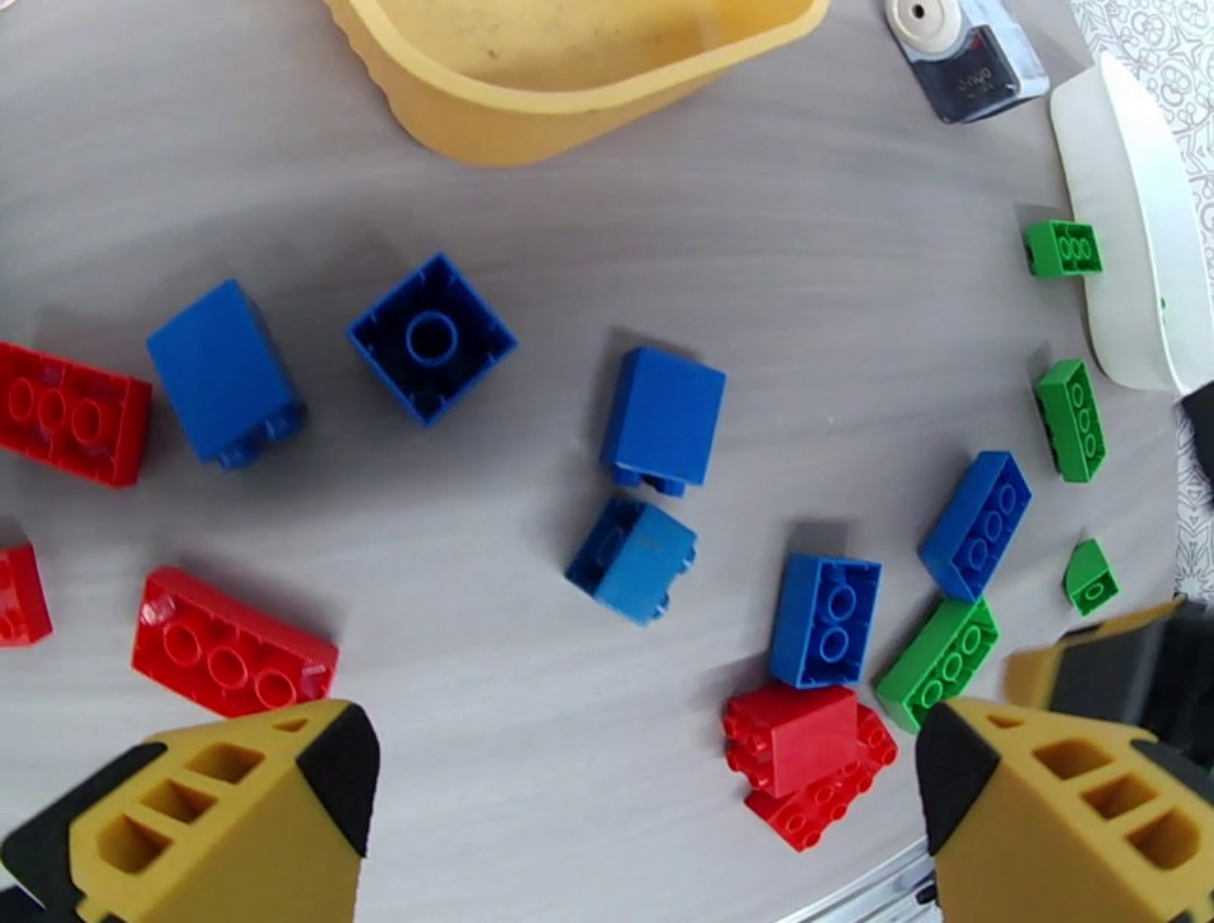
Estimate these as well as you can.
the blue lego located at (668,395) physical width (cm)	3
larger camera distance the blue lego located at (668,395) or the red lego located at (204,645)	blue lego
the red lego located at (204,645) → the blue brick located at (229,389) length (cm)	7
